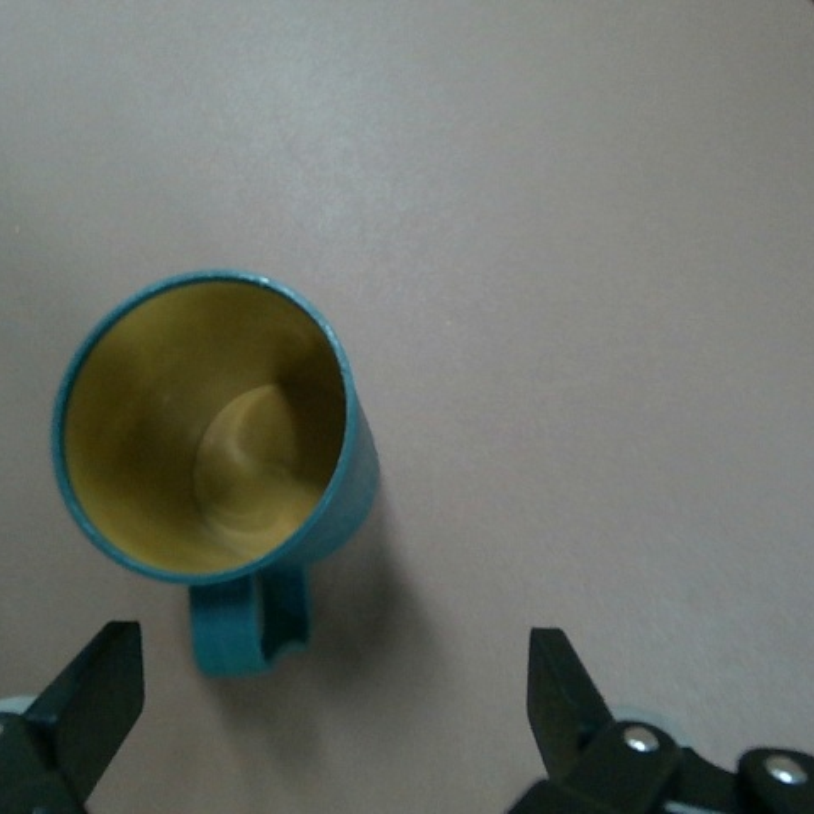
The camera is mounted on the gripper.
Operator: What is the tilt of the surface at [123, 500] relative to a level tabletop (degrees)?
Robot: 89°
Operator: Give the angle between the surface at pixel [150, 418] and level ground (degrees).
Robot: 90°
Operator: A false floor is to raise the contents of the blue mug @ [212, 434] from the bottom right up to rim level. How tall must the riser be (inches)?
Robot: 3.7 inches
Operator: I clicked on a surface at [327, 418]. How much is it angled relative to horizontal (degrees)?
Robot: 9°
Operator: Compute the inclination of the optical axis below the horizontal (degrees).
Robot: 76°
